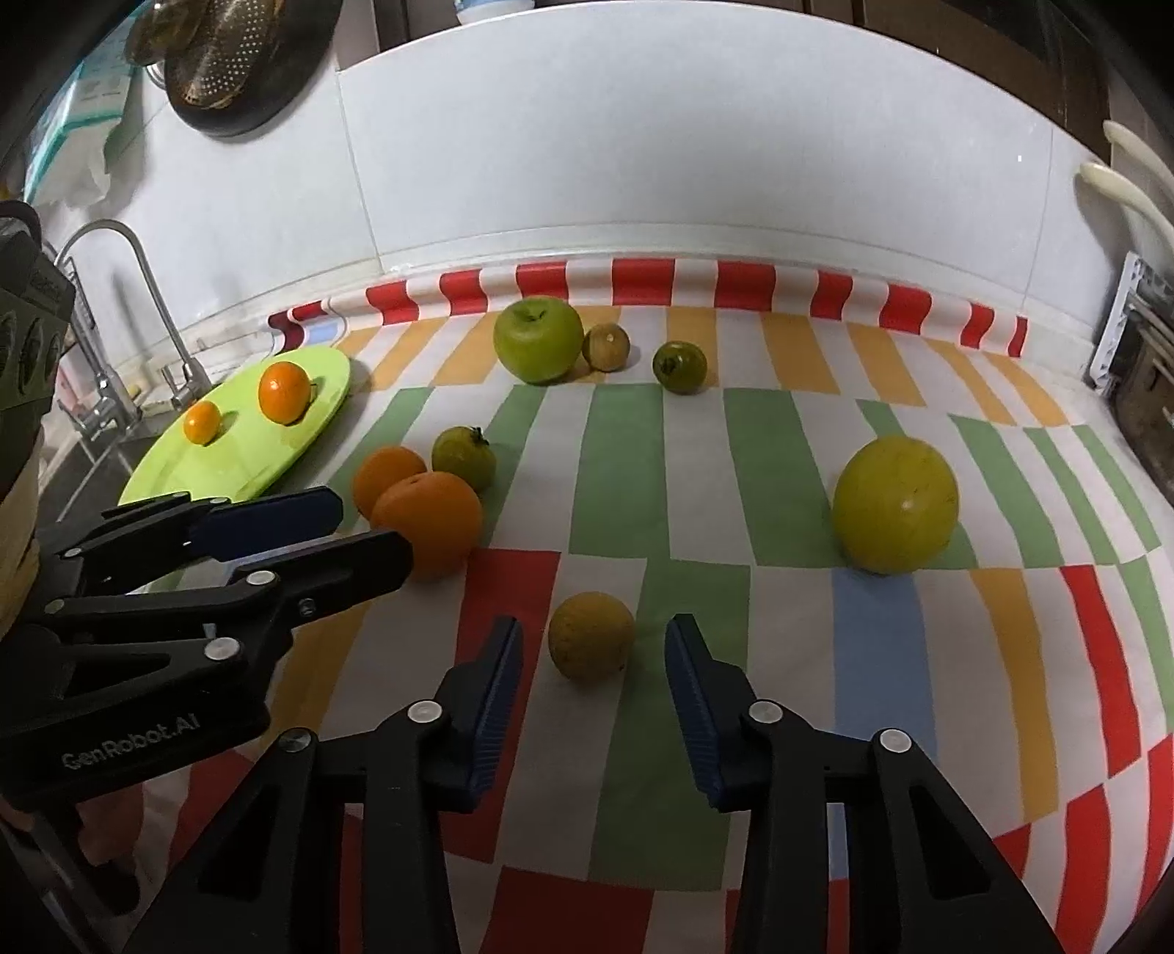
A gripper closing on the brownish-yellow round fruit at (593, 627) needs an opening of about 1.0 inches.
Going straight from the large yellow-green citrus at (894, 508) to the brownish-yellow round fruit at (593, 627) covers 4.1 inches.
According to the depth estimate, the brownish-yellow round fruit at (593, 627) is 4.9 inches from the camera.
